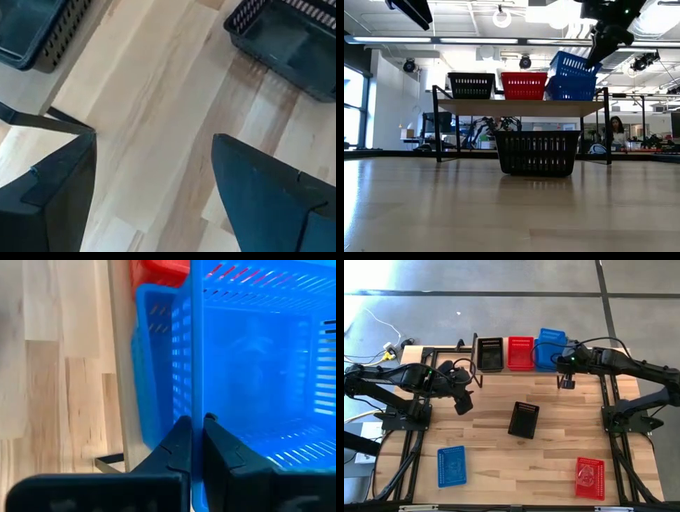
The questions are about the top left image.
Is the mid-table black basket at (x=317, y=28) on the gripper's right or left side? Right.
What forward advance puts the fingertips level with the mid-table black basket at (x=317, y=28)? About 28.9 centimeters.
